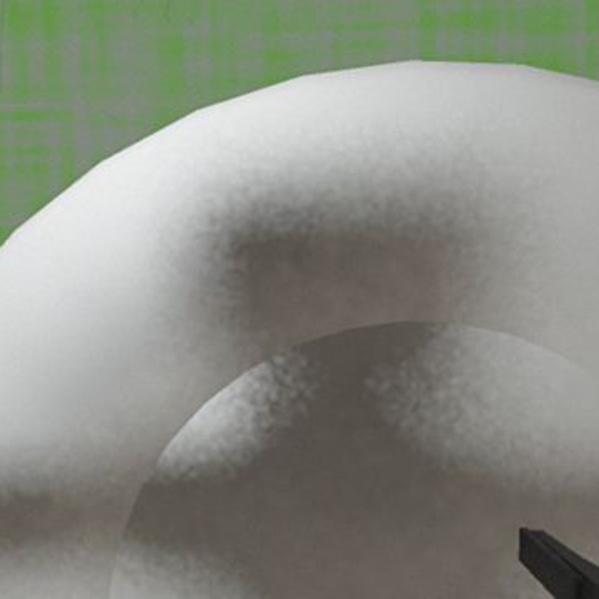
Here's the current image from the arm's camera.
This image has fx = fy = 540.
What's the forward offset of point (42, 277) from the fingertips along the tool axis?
13 mm ahead.
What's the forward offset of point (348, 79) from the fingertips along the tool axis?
10 mm ahead.
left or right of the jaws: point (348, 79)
Right for point (348, 79).
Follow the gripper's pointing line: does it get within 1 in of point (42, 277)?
no
